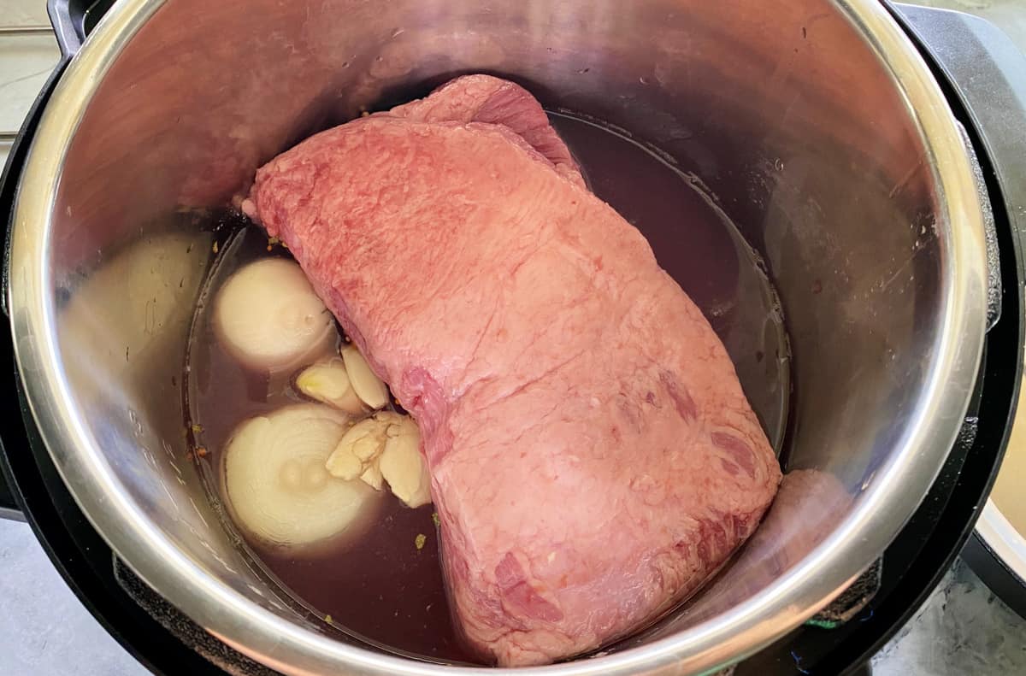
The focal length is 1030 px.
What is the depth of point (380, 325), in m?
0.346
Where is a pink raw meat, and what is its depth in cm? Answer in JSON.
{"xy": [527, 367], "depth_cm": 33.5}
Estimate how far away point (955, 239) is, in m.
0.293
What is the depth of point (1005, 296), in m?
0.304
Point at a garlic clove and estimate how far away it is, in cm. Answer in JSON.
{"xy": [405, 465], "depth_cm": 35.8}
